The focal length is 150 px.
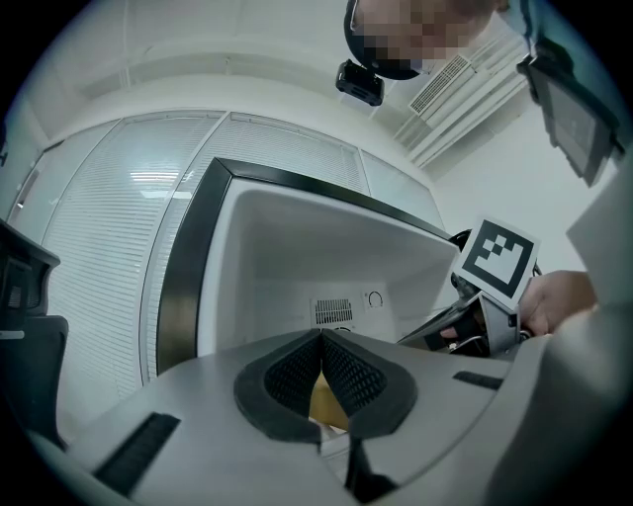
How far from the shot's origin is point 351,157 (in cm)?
103.2

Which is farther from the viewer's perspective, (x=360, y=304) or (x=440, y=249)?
(x=360, y=304)

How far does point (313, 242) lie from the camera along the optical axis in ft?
0.54

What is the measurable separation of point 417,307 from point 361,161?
3.809 feet

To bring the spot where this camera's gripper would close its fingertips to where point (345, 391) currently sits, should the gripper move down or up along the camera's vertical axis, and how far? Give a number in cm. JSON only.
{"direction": "down", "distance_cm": 3.1}

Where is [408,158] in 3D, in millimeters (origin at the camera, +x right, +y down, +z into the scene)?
(1141, -1224, 1523)

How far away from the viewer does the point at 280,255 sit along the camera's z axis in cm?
18.6

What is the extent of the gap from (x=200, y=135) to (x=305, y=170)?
27.54 inches

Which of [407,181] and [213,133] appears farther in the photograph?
[407,181]

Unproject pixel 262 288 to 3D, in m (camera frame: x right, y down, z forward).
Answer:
(-0.106, 0.062, 0.271)

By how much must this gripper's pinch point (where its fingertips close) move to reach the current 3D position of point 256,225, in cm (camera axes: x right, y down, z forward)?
(-6.2, -7.9, 1.3)

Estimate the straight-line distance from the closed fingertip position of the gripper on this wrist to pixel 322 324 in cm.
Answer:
20.0

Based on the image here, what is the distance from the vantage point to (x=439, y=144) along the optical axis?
3.812ft

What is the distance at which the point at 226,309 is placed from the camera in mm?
77

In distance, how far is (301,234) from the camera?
149 mm

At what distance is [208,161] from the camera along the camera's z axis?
23.45 inches

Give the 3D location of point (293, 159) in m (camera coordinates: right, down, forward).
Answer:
(-0.150, -0.575, 0.800)

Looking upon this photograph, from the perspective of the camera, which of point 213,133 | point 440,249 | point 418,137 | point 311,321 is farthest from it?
point 418,137

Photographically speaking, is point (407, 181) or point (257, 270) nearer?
point (257, 270)

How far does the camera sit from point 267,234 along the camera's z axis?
14.0 cm

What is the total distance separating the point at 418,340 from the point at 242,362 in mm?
170

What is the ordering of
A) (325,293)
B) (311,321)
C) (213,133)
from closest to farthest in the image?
(311,321) → (325,293) → (213,133)

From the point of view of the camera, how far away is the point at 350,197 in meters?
0.13

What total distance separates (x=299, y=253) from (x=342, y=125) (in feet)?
5.38

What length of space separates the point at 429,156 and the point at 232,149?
1.99 metres

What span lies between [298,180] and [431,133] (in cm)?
206.7

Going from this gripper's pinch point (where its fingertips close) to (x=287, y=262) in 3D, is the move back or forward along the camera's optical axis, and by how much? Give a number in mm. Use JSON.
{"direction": "forward", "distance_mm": 99}
